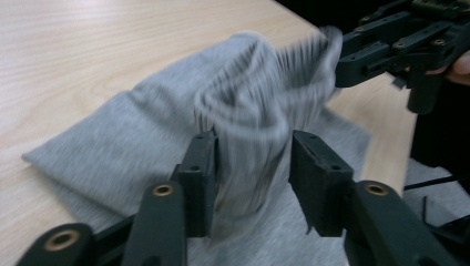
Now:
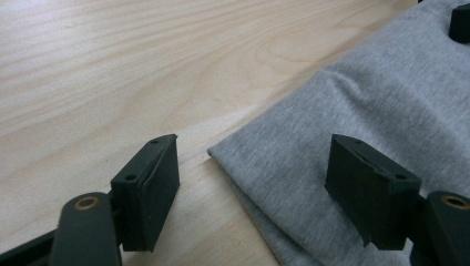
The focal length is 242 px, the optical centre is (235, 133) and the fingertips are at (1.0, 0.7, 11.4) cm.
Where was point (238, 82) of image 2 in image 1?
[72, 110]
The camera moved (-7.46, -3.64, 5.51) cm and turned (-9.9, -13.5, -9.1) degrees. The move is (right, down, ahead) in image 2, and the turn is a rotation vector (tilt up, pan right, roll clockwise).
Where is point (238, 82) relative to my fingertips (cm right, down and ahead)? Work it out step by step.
Same point in image 1: (72, 110)
Lens distortion: small
Without the rotation = (72, 110) rotated by (9.9, 13.5, 9.1) degrees = (148, 52)
Shift in x = 148 - 238 = -90 px
Pixels from centre = 148 - 235 = -87 px
Depth = (focal length * move right - pixels from centre * move ahead) / shift = (242 * (-7.46) - (-87) * 5.51) / (-90) = (-1805.32 - (-479.37)) / (-90) = -1325.95 / (-90) = 14.7 cm
Right of the camera = (x - centre x) * depth / focal length = (238 - 235) * 14.7 / 242 = 0.2 cm
Down from the camera = (y - centre y) * depth / focal length = (82 - 133) * 14.7 / 242 = -3.1 cm
From the fingertips = (right, down, depth) - fingertips = (0.2, -3.1, 14.7) - (1.0, 0.7, 11.4) = (-0.8, -3.8, 3.3) cm
If I closed now, would that point be between the fingertips? no
